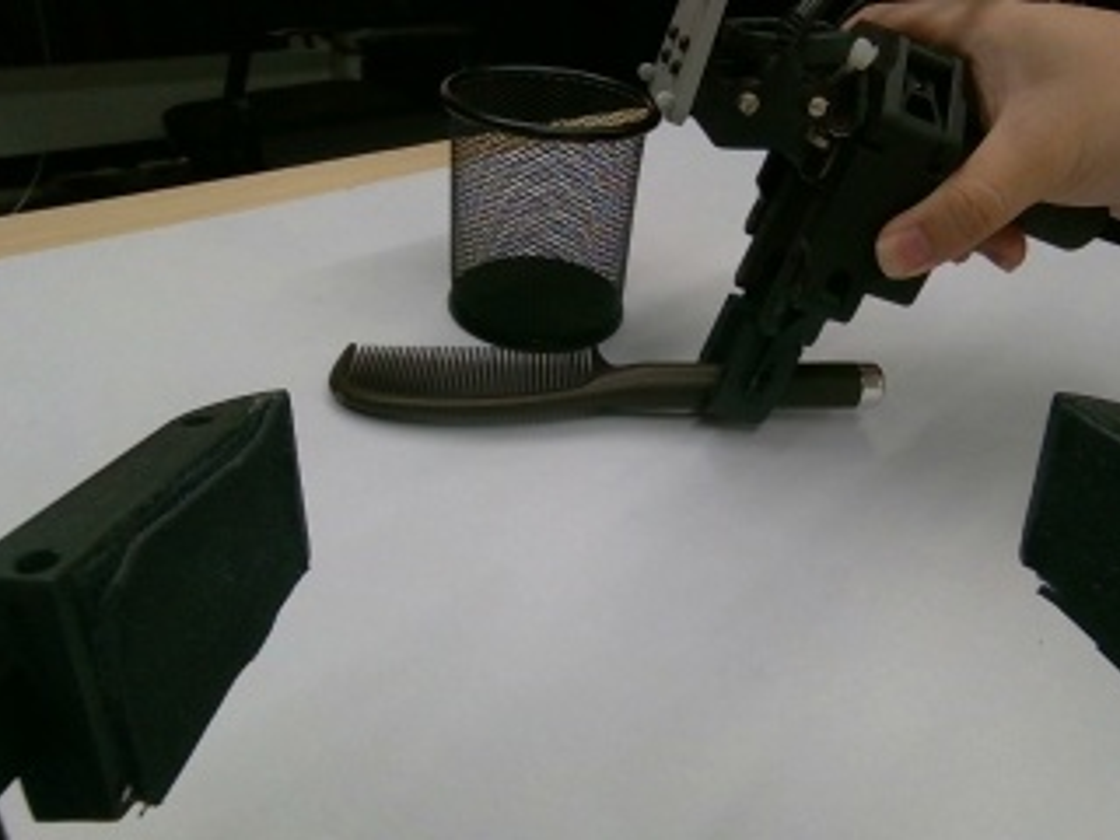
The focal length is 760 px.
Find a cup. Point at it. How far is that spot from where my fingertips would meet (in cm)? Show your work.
Where the fingertips would meet: at (682, 433), depth ≈ 11.2 cm
Cup: at (509, 145), depth ≈ 28.2 cm
Forward = object depth - fingertip depth = 28.2 - 11.2 = 17.0 cm
Right of the fingertips ≈ -4.9 cm
Down from the fingertips ≈ -10.4 cm
Total distance = sqrt(forward^2 + right^2 + down^2) = sqrt(17.0^2 + (-4.9)^2 + (-10.4)^2) = 20.5 cm
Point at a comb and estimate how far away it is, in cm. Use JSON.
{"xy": [400, 383], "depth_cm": 29.8}
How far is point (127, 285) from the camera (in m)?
0.34
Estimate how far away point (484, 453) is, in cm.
28.2
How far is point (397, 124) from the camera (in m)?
1.20
